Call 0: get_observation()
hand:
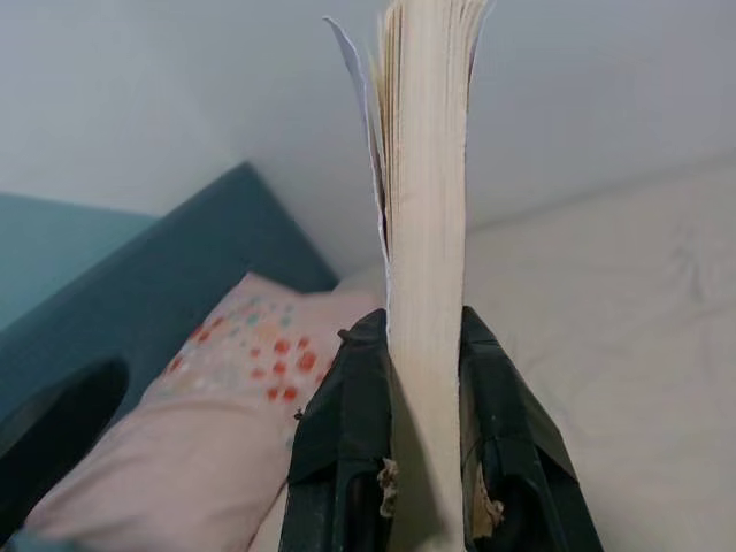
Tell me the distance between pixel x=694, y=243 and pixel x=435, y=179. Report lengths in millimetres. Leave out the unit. 717
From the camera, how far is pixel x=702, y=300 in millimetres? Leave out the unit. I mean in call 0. 562
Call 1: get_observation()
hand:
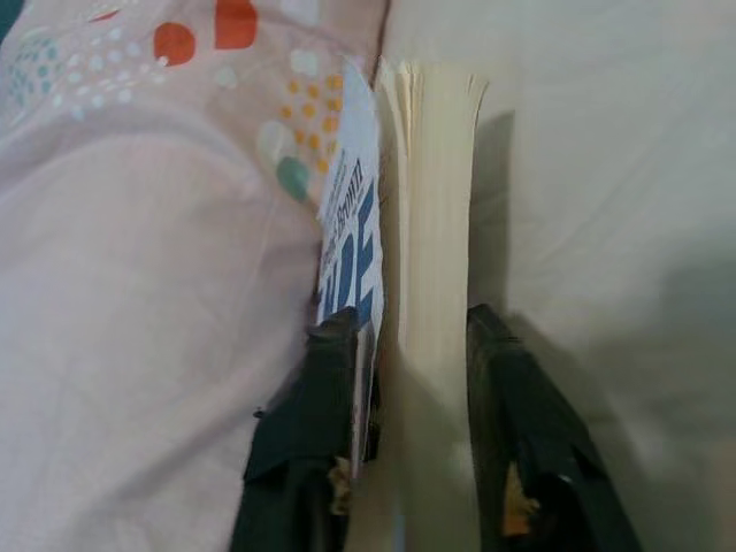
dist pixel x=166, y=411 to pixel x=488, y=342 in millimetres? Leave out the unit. 156
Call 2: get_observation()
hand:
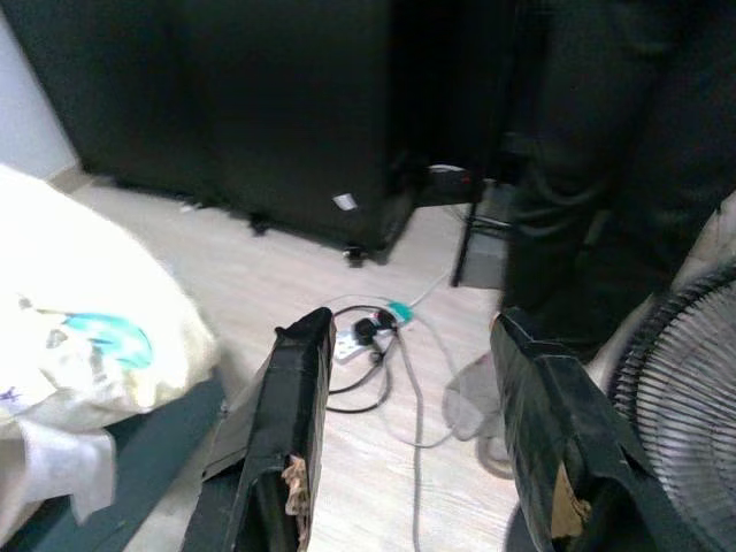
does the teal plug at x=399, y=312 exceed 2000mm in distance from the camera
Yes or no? No
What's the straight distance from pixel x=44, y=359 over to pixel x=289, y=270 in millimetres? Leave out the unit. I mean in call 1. 111
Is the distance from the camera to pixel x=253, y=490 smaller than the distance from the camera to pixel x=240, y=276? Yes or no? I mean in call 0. Yes
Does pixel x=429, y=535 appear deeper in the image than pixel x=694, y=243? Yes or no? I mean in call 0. No
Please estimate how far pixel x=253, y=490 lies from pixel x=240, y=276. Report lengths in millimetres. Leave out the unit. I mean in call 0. 541
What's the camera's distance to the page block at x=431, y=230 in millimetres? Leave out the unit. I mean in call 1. 105
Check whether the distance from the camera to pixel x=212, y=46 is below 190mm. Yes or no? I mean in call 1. No
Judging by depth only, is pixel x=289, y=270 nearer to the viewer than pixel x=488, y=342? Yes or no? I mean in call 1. No
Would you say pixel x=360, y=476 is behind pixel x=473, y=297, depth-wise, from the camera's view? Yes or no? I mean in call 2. No
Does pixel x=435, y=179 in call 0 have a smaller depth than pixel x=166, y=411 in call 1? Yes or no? Yes
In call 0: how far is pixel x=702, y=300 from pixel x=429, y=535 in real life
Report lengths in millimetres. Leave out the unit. 628
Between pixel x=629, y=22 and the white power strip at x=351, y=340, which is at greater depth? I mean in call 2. white power strip at x=351, y=340
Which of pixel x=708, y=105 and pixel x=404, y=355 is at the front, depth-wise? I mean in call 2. pixel x=708, y=105
